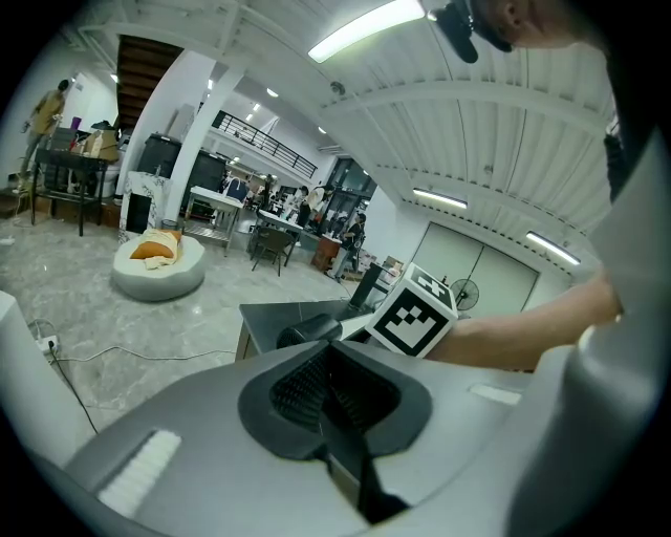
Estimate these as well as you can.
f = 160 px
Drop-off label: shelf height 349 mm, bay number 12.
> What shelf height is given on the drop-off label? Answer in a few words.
349 mm
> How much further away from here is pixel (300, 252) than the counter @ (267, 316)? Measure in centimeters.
316 centimeters
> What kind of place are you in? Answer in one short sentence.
You are in a large, open indoor workspace with a shiny grey floor and white walls.
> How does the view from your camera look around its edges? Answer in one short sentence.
The wide-angle view is strongly curved, with dark corners.
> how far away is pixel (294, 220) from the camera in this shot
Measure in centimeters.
285 centimeters
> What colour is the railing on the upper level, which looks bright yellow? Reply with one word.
Black
